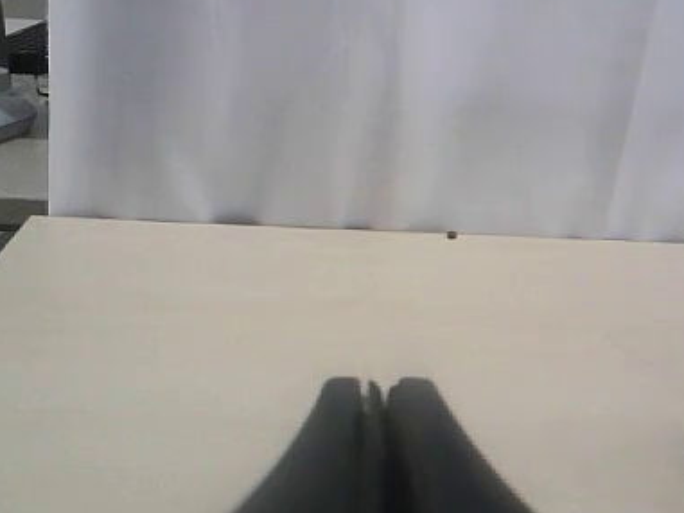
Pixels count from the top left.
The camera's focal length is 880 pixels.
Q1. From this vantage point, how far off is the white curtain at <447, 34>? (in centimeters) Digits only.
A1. 61.9

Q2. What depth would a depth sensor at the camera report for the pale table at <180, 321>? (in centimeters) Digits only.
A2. 55.9

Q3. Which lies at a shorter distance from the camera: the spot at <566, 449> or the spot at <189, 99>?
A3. spot at <566, 449>

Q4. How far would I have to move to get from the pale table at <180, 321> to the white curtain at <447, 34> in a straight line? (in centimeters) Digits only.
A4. 27.0

